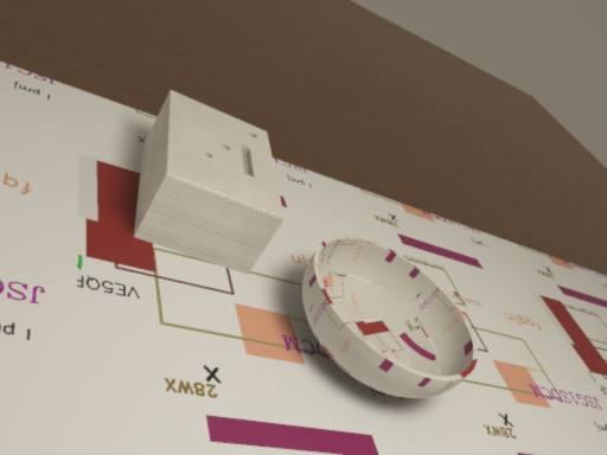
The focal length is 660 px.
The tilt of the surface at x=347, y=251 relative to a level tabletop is 81 degrees.
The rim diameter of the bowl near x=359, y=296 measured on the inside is 6 in.
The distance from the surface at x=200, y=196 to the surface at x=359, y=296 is 8 in.
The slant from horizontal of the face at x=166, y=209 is 90 degrees.
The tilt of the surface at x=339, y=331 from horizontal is 86 degrees.
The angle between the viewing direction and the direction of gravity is 62 degrees.
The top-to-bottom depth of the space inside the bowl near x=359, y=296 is 2 in.
